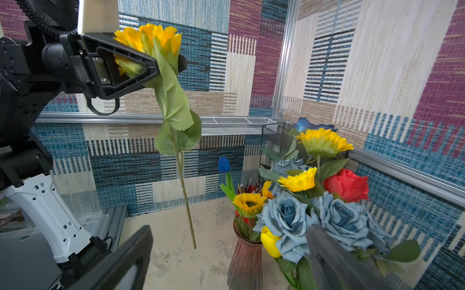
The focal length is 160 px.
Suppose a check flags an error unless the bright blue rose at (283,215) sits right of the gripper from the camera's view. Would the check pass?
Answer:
Yes.
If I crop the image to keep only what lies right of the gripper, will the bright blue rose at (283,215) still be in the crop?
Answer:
Yes.
